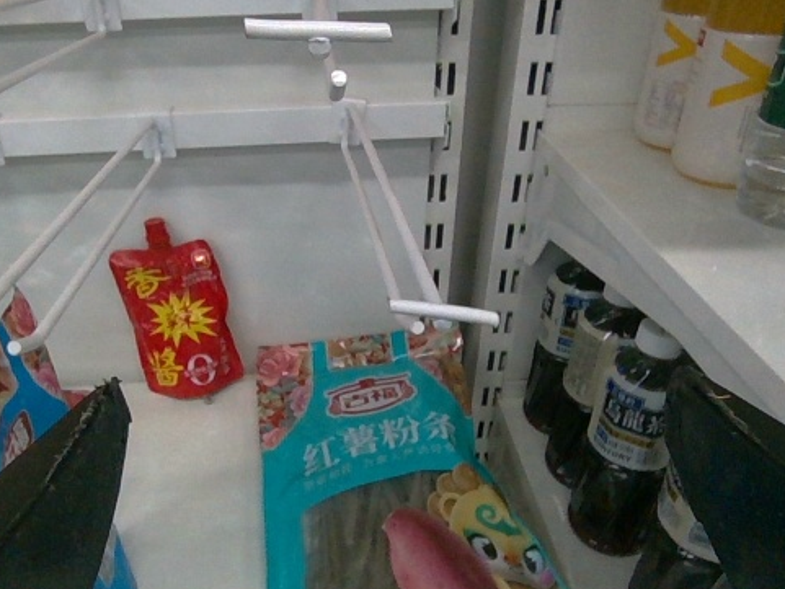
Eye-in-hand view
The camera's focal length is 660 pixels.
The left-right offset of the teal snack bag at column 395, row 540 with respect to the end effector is 1.3 inches to the right.
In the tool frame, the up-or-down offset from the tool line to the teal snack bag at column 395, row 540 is 12.0 inches down.
